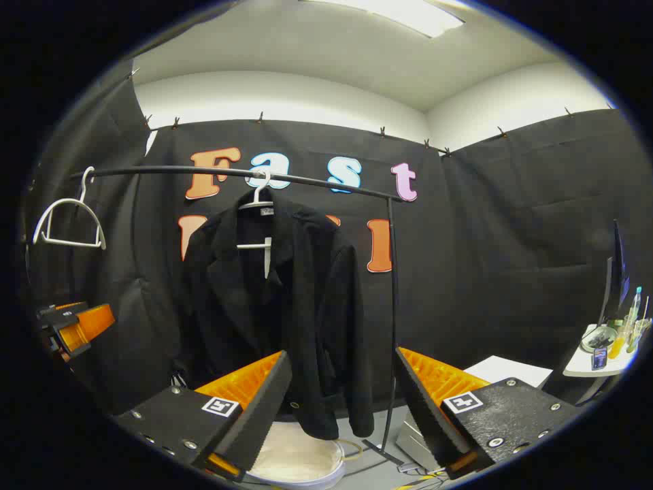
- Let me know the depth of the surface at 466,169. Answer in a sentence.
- Looking through the camera, the surface at 466,169 is about 124.4 cm away.
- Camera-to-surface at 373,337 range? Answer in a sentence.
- From where the picture was taken, the surface at 373,337 is about 108.6 cm away.
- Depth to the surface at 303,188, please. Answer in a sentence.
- The range from the camera to the surface at 303,188 is 113.2 cm.
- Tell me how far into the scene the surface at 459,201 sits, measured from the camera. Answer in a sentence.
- The estimated depth of the surface at 459,201 from the camera is 130.8 cm.
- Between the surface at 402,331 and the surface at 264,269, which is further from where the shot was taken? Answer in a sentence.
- Comparing the surface at 264,269 with the surface at 402,331, the object at greater depth is the surface at 402,331.
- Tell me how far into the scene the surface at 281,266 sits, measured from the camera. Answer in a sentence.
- The surface at 281,266 lies at roughly 39.8 cm from the camera.
